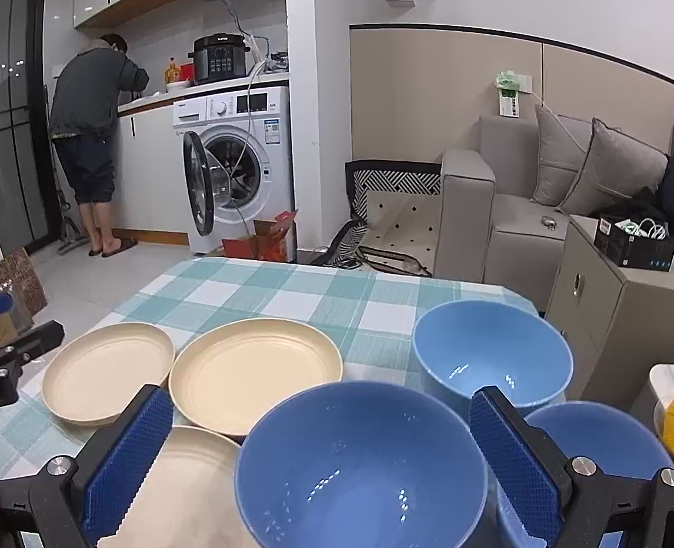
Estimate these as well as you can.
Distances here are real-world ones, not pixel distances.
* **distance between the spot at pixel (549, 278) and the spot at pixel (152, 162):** 205 cm.
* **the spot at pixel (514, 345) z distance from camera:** 37 cm.
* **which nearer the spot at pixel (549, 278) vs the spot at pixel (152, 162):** The spot at pixel (549, 278).
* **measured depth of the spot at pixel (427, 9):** 151 cm.
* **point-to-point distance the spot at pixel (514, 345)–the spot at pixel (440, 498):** 21 cm.
